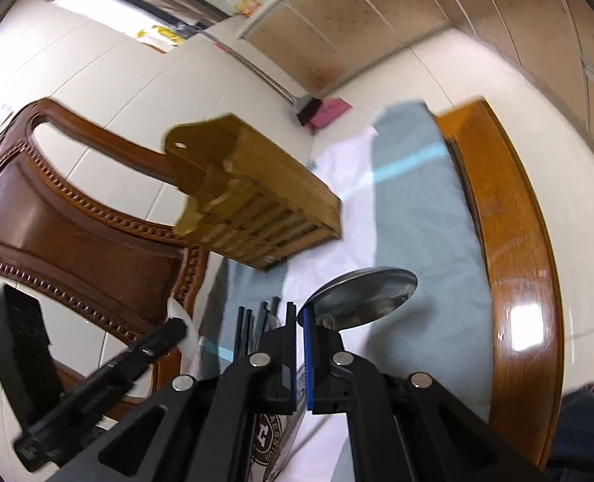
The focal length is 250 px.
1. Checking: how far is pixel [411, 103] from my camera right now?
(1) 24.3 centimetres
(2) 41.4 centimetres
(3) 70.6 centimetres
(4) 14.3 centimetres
1
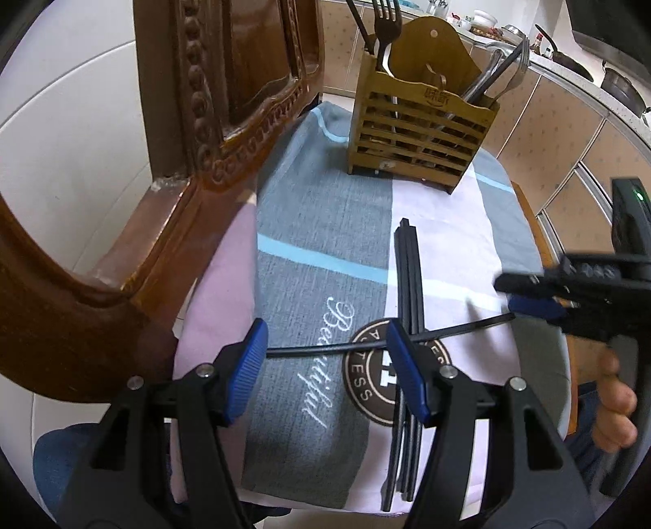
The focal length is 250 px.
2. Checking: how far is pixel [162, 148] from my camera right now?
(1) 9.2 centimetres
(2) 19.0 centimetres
1
